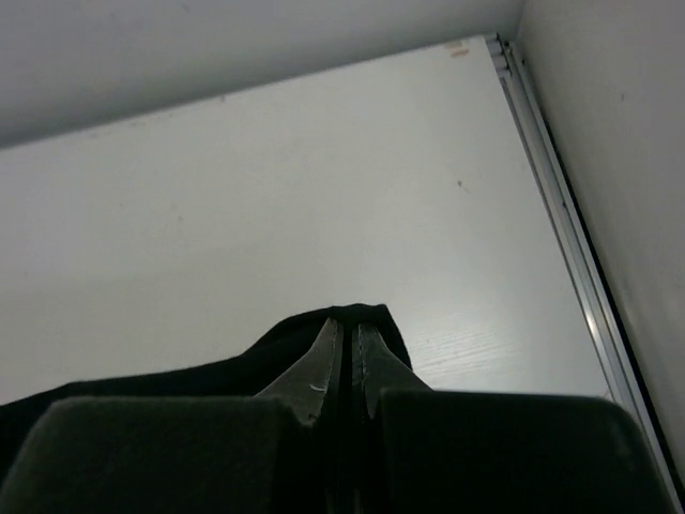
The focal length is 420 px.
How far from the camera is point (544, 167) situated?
2.055 ft

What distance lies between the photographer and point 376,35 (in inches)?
27.82

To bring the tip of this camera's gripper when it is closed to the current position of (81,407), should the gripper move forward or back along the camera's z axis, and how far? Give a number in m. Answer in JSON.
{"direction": "back", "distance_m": 0.115}

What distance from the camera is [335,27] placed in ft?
2.222

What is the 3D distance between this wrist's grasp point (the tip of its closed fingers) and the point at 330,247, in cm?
46.5

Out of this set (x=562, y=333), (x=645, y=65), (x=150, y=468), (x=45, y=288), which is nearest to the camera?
(x=150, y=468)

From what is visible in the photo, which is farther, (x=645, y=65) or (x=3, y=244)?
(x=3, y=244)

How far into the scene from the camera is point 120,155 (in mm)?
706

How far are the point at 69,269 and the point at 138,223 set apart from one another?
0.128m

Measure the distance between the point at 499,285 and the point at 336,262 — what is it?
0.740 feet

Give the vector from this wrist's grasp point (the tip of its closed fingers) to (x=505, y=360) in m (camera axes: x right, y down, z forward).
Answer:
(0.205, 0.106, 0.390)

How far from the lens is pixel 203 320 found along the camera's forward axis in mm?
600

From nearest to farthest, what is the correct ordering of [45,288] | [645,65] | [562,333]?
[645,65], [562,333], [45,288]

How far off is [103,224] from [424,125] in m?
0.533

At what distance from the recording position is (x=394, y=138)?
65.4cm

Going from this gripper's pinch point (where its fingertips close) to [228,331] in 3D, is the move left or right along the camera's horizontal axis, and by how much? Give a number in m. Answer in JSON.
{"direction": "left", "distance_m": 0.165}

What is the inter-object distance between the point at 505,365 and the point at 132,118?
72.1 cm

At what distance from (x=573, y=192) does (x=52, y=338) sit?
81.7 centimetres

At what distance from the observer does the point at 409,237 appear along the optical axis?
60.3 cm

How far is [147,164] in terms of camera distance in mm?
694

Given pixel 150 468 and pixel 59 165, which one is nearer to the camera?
pixel 150 468

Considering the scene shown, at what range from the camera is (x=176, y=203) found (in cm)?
66.4

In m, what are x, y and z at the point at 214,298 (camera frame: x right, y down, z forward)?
(-0.192, 0.055, 0.608)

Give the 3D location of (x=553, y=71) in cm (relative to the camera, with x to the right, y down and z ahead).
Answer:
(31.4, -28.7, 63.4)

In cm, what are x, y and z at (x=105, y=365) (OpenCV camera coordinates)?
(-34.6, 15.1, 59.6)

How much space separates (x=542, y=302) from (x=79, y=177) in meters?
0.750

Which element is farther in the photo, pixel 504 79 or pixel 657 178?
pixel 504 79
